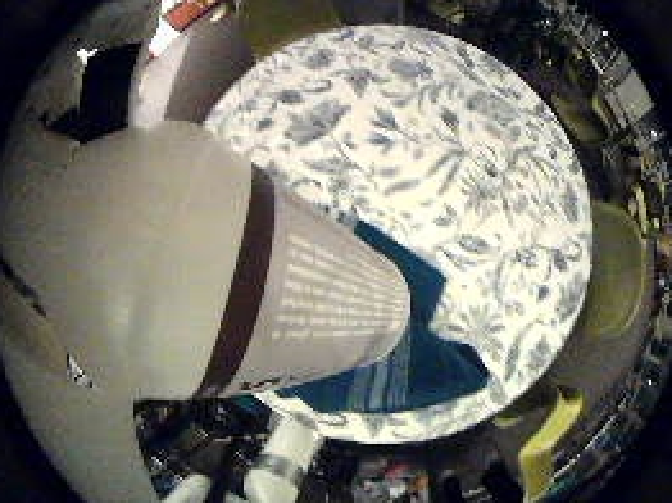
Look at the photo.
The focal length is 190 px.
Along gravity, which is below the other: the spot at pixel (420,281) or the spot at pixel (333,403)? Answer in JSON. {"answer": "spot at pixel (420,281)"}
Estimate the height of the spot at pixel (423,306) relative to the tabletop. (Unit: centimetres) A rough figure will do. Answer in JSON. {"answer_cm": 2}
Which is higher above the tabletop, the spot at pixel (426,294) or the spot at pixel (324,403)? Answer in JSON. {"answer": "spot at pixel (324,403)"}
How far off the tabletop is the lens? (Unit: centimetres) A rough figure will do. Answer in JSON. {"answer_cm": 29}
